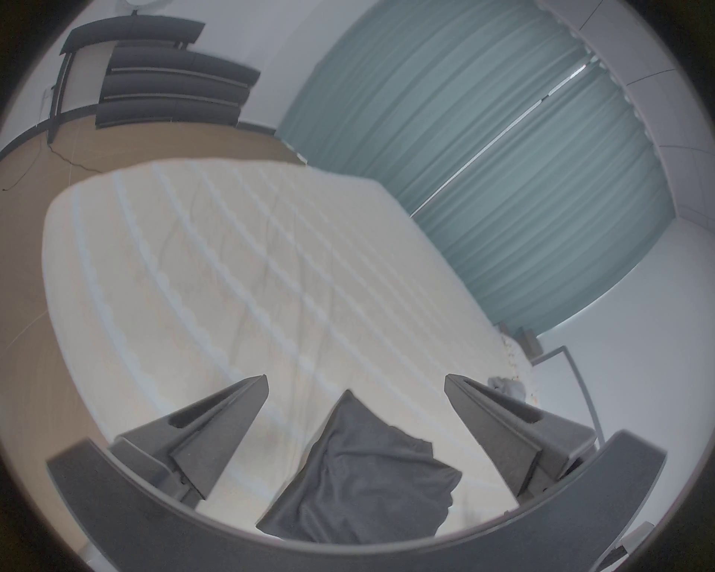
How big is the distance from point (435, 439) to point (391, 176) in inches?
65.16

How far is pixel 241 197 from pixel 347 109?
5.431 ft

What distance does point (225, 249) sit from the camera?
245 mm

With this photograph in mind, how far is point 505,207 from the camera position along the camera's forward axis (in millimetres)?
1186

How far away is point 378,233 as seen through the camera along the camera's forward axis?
0.665 meters

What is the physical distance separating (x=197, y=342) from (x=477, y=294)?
189.0cm

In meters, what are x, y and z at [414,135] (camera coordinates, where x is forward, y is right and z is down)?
(1.218, 0.441, -1.160)

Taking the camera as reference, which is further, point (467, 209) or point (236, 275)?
point (467, 209)

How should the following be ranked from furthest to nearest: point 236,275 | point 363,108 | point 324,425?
point 363,108, point 236,275, point 324,425

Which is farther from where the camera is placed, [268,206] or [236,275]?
[268,206]

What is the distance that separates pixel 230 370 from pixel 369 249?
1.476 feet

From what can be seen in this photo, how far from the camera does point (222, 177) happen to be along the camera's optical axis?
1.000 ft

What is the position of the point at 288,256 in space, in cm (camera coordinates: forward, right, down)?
(32.5, -11.9, -5.2)

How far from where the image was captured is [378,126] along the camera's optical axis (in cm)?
128.0

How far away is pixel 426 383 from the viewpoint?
0.385 m

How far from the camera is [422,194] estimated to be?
1407 millimetres

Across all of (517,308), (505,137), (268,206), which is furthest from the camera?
(517,308)

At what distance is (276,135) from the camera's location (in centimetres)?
161.9

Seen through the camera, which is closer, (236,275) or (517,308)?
(236,275)

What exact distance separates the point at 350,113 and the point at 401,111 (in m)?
0.430

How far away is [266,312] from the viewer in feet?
0.798

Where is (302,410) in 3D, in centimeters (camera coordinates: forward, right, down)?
(20.4, -6.5, 15.0)

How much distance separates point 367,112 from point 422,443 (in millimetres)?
1959
